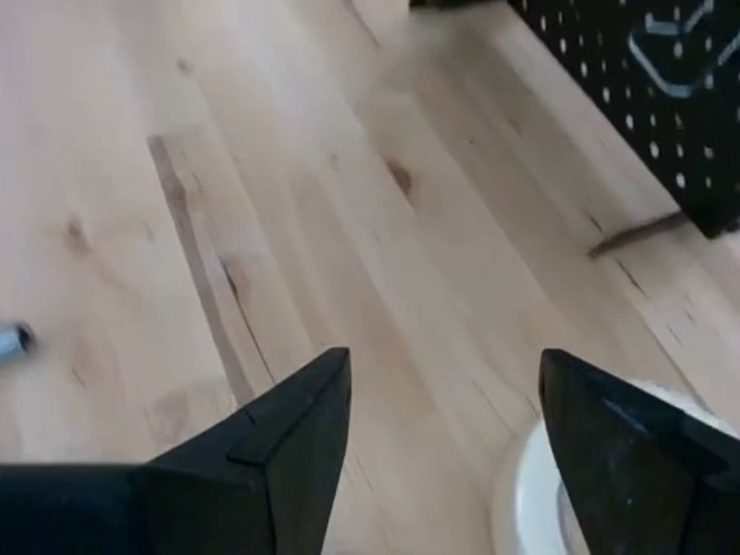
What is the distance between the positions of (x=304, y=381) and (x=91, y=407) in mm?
197

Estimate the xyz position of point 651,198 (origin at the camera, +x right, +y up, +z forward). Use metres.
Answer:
(0.189, 0.053, 0.321)

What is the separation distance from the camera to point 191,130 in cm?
32.5

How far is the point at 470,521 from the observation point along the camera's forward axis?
0.220 metres

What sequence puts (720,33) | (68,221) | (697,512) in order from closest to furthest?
(697,512)
(720,33)
(68,221)

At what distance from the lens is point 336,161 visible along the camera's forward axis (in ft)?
1.051

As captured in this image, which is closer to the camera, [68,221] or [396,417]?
[396,417]

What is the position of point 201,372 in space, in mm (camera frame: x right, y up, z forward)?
(-82, -46, 248)

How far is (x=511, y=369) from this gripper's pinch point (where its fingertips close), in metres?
0.162

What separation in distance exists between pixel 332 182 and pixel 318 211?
2.4cm

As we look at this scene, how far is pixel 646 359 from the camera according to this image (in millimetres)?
263

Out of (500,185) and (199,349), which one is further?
(500,185)

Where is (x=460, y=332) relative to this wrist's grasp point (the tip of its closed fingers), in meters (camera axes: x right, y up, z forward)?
(0.032, -0.010, 0.158)

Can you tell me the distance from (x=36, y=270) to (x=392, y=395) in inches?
7.81

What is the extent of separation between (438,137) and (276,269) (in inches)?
5.69

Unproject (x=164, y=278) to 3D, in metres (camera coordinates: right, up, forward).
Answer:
(-0.110, 0.000, 0.273)

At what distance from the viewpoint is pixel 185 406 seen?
240 millimetres

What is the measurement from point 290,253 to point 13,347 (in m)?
0.137

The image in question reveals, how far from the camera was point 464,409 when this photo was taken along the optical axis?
0.246m

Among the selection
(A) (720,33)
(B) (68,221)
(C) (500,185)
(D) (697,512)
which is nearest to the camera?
(D) (697,512)

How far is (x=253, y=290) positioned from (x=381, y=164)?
11.7 centimetres

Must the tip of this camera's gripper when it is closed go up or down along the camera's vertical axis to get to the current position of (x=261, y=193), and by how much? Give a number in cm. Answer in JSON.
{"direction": "up", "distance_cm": 7.0}

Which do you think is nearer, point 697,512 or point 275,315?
point 697,512

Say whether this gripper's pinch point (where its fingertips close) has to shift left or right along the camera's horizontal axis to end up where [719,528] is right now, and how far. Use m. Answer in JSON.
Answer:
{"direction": "right", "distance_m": 0.022}

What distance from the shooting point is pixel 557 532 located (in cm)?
18.5

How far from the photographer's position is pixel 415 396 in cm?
24.8

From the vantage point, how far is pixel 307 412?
73 mm
